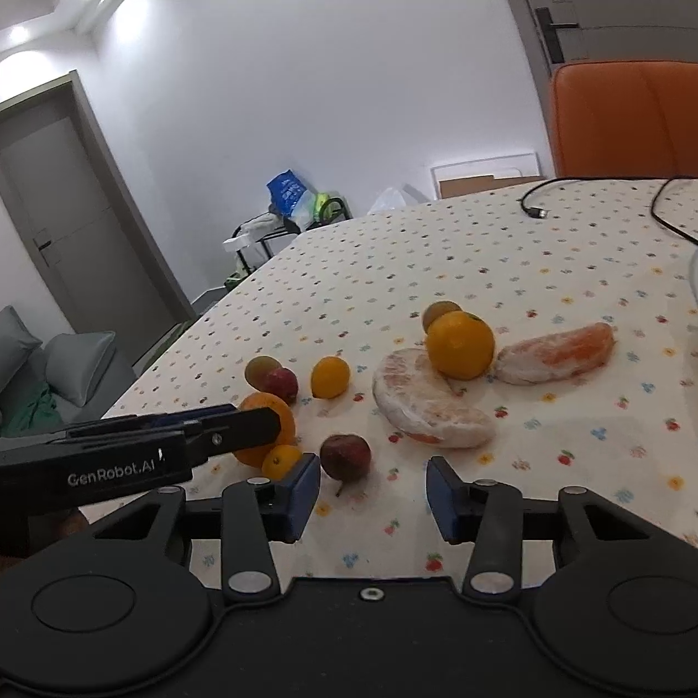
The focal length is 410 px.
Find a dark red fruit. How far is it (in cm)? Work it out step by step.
Location: (345, 456)
Endpoints: (333, 435), (359, 482)
Size in pixels = sqrt((359 - 333)**2 + (482 - 435)**2) = 54 px
True size ~ 2.6 cm
Depth = focal length * true size / size in pixels = 410 * 2.6 / 54 = 19.7 cm
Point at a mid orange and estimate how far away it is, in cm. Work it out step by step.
Location: (460, 344)
Endpoints: (425, 340), (494, 350)
Size in pixels = sqrt((494 - 425)**2 + (350 - 340)**2) = 70 px
True size ~ 3.9 cm
Depth = focal length * true size / size in pixels = 410 * 3.9 / 70 = 22.8 cm
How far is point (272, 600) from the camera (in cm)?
5.3
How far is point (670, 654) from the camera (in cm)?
3.3
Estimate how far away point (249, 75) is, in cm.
160.2
